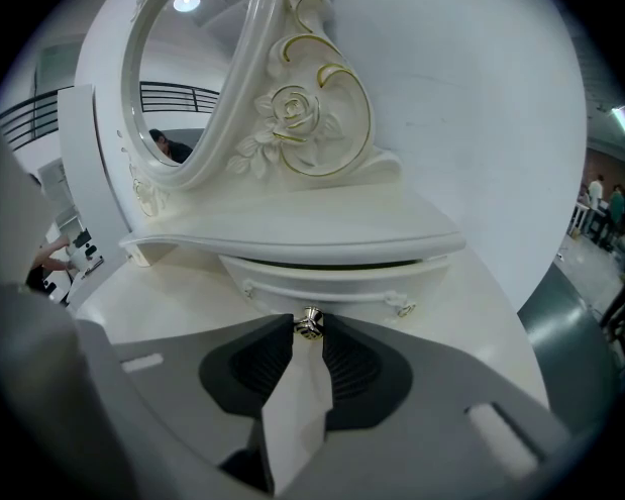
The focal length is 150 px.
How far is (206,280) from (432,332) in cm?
30.7

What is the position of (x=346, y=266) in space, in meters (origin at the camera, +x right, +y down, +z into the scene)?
(0.023, 0.011, 0.100)

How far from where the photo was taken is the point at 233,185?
22.4 cm

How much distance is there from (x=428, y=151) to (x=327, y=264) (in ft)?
0.640

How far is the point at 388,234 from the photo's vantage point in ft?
0.270

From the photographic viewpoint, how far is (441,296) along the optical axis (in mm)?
129

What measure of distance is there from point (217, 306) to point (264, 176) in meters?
0.191

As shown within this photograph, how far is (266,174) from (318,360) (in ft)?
0.762

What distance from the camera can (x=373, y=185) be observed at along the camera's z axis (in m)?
0.175

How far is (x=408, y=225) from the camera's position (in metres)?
0.096

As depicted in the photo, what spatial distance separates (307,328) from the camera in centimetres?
10.7

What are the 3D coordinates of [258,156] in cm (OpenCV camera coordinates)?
(-7.6, -13.3, 18.8)

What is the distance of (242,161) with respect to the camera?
196mm

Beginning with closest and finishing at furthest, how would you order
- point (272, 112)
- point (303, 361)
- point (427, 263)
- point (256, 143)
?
1. point (427, 263)
2. point (303, 361)
3. point (272, 112)
4. point (256, 143)

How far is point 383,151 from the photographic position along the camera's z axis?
0.154 metres

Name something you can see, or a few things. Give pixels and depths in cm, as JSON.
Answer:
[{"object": "raised shelf", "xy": [290, 237], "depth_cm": 10.9}, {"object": "small curved drawer", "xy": [326, 283], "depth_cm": 10.2}]

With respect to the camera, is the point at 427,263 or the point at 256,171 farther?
the point at 256,171

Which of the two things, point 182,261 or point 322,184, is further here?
point 182,261
